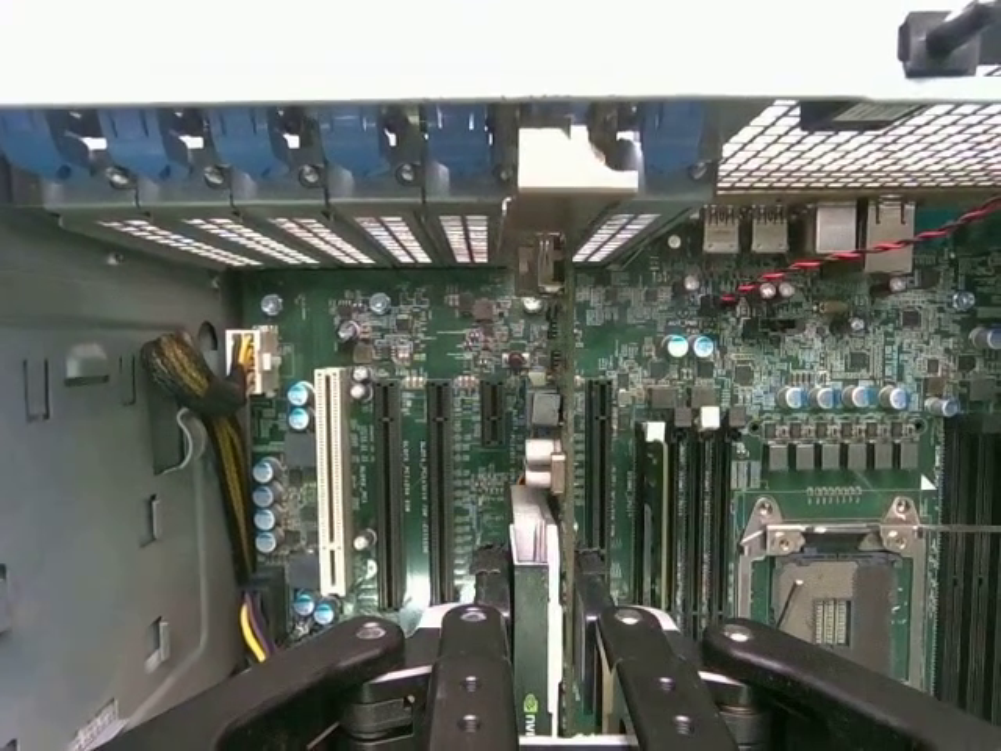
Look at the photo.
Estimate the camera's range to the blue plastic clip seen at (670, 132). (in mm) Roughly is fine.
approximately 117 millimeters
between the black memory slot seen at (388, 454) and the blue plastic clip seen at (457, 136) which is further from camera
the black memory slot
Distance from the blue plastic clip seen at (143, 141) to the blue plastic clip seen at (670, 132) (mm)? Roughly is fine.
approximately 101 millimeters
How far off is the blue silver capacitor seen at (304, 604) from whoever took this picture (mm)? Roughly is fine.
approximately 238 millimeters
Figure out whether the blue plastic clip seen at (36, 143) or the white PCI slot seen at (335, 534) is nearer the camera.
the blue plastic clip
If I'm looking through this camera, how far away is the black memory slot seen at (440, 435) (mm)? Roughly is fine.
approximately 238 millimeters
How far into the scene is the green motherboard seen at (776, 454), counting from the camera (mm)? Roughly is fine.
approximately 236 millimeters
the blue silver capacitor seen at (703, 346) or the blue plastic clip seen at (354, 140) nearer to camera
the blue plastic clip
